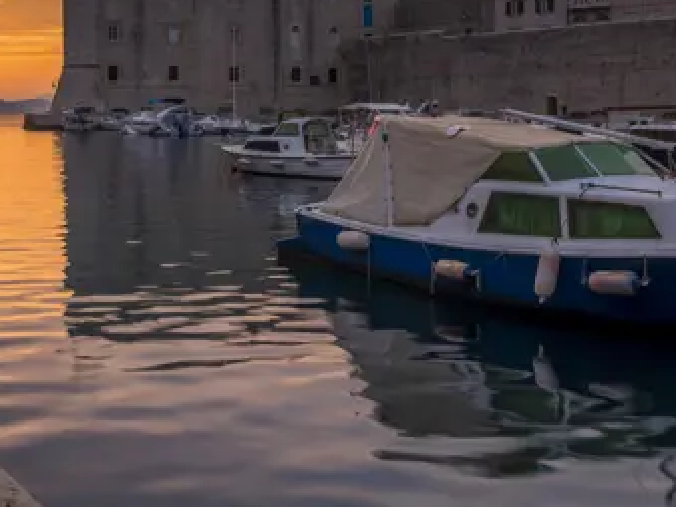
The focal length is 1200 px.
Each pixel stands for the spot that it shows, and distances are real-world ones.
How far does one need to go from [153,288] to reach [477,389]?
714 cm

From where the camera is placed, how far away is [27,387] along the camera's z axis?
1123cm

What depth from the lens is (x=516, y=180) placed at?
48.2 feet

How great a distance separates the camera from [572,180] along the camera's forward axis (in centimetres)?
1437

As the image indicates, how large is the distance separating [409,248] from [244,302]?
2.35 metres

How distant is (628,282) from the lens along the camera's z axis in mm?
12856

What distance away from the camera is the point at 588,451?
9.39 m

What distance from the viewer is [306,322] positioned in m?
14.8

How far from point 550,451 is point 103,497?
3.46m

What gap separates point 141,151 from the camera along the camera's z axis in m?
60.1

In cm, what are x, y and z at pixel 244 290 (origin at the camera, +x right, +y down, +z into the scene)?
(-134, 53, 1726)

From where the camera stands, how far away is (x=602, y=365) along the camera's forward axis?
12.4m

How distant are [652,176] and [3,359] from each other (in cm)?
810

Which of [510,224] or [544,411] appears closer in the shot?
[544,411]

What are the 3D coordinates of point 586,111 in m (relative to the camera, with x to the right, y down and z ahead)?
(14.82, -8.46, 71.27)

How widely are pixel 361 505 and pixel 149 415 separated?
2.83 m

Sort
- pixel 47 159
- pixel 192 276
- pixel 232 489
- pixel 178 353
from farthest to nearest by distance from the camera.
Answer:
pixel 47 159
pixel 192 276
pixel 178 353
pixel 232 489

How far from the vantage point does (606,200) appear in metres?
13.5

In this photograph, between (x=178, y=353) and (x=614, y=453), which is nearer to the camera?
(x=614, y=453)

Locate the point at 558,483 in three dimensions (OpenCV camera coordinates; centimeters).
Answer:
(155, 162, 854)

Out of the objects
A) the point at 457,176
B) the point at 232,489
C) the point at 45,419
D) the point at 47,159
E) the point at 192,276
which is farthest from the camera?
the point at 47,159

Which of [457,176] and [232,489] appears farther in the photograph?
[457,176]

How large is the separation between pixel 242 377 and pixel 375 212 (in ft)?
19.3
